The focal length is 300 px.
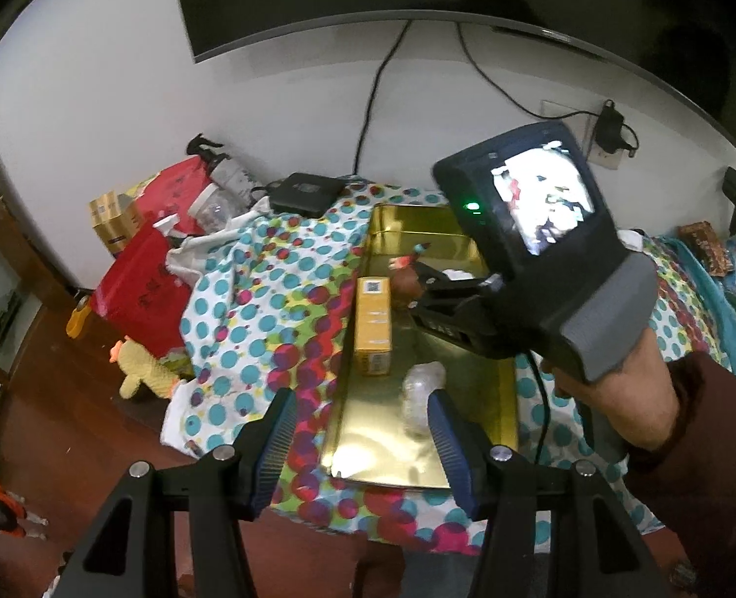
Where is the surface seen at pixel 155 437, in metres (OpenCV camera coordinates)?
(-0.790, 0.505, 0.823)

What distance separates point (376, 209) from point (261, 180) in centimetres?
30.6

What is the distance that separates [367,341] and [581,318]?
0.599 feet

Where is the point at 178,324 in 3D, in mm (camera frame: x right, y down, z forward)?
(-290, 36, 395)

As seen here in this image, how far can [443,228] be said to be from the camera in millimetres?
409

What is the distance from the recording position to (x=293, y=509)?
0.216 meters

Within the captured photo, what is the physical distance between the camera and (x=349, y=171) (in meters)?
0.516

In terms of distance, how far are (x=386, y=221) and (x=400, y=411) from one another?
0.257 meters

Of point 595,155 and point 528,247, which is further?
point 595,155

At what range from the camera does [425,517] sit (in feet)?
0.674

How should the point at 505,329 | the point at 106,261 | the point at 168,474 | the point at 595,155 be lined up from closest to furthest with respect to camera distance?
the point at 168,474, the point at 505,329, the point at 595,155, the point at 106,261

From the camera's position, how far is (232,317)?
0.357 metres

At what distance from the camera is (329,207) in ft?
1.567

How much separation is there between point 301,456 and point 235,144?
550mm

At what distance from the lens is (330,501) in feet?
0.722

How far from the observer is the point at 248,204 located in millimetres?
489

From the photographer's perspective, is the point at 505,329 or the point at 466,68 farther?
the point at 466,68

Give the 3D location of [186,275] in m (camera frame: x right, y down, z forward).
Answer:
(-0.285, -0.039, 0.409)

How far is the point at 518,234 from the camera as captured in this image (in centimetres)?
11.4

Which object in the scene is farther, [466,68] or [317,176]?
[317,176]

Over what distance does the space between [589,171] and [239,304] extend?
0.388 meters

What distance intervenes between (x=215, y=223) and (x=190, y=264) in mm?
83

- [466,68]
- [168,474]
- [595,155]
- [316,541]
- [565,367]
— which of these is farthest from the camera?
[316,541]
